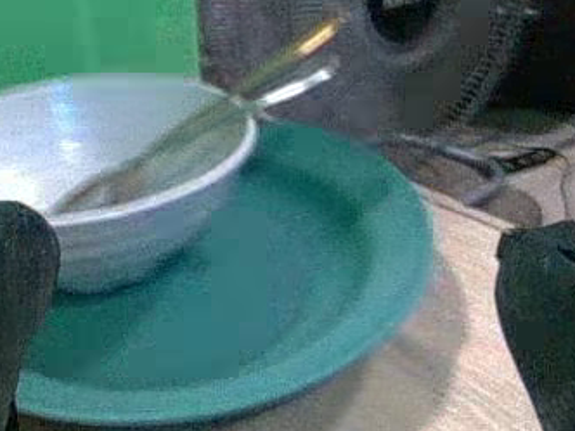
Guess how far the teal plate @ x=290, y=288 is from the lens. That's 297 millimetres.
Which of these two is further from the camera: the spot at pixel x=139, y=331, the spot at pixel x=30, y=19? That would be the spot at pixel x=30, y=19.
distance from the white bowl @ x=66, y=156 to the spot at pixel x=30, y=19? I get 92 millimetres.
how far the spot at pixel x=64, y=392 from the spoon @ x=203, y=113 Looks like 145 millimetres.
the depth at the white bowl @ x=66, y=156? 329 millimetres or so.
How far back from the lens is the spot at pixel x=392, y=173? 322 millimetres, roughly.
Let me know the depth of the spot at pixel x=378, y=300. About 261 millimetres.
